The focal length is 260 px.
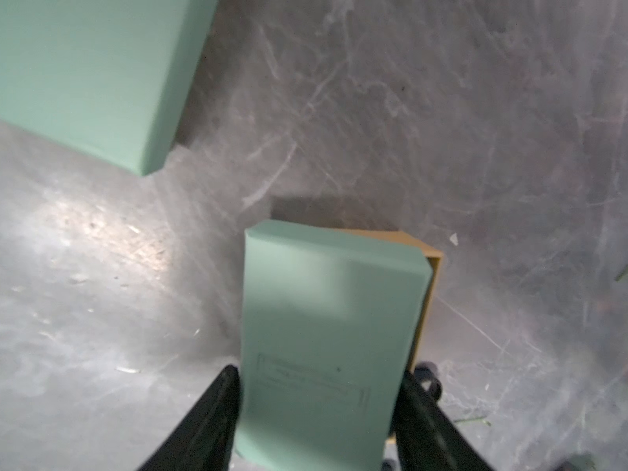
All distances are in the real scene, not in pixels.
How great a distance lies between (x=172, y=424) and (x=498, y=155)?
171 millimetres

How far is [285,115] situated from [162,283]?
0.067m

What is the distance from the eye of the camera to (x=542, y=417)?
0.620 ft

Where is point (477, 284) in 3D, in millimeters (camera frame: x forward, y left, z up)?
(133, -80, -22)

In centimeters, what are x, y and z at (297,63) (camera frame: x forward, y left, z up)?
(8.1, 0.5, 5.0)

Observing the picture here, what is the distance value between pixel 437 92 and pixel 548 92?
55 mm

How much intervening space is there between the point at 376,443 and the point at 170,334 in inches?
3.07

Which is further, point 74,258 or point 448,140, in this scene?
point 448,140

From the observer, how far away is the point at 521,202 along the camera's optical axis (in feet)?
0.412

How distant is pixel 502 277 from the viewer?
0.137 m

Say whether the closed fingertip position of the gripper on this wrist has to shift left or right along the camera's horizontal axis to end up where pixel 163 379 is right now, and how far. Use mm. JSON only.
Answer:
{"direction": "left", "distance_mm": 56}

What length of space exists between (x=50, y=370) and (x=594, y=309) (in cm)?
27.4

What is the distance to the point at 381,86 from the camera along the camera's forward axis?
91 mm

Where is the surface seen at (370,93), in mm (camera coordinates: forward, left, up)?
(91, -19, 46)

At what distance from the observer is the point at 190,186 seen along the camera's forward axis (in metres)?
0.083

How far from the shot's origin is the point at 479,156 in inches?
4.37

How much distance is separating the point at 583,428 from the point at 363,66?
0.976 feet

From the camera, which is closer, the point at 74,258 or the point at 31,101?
the point at 31,101

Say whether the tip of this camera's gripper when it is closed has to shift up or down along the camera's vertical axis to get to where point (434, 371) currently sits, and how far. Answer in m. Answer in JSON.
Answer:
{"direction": "down", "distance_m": 0.018}

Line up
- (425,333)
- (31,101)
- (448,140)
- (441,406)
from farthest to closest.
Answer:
(441,406), (425,333), (448,140), (31,101)

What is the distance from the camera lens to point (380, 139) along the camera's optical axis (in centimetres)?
9.7

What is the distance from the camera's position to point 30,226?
74mm

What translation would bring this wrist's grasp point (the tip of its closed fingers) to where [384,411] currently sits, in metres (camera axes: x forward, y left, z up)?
(-0.014, -0.023, -0.001)

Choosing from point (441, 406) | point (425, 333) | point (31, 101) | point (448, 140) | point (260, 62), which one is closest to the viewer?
point (31, 101)

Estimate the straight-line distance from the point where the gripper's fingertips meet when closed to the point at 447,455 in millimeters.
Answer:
47

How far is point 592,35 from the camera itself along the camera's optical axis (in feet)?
0.360

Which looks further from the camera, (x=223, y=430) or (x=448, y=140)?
(x=448, y=140)
